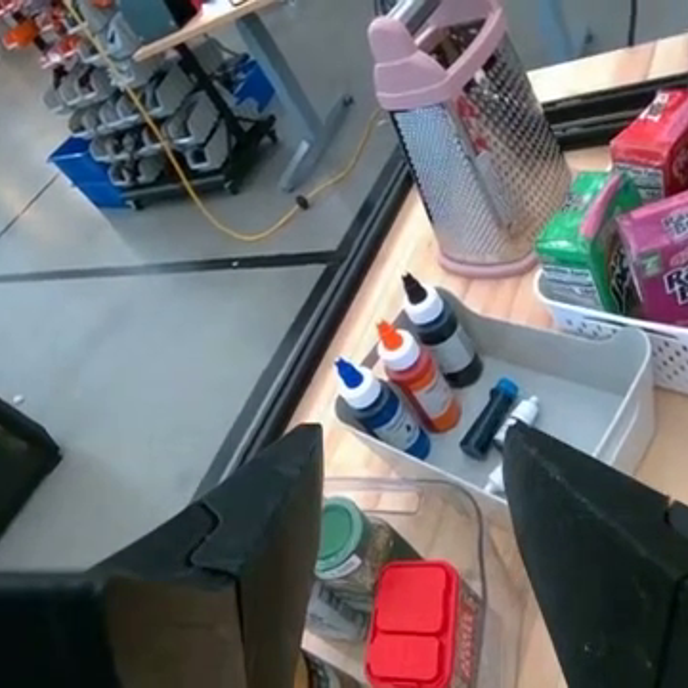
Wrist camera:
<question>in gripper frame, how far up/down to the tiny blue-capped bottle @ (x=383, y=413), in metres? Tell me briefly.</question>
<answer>Move 0.141 m down.</answer>
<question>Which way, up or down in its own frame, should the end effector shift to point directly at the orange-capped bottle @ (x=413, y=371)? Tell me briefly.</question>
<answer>The gripper should go down.</answer>
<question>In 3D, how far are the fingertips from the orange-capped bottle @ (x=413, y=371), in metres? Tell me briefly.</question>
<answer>Around 0.343 m, I'd say.</answer>
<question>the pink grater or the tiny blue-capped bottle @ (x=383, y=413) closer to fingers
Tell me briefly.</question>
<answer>It's the tiny blue-capped bottle.</answer>
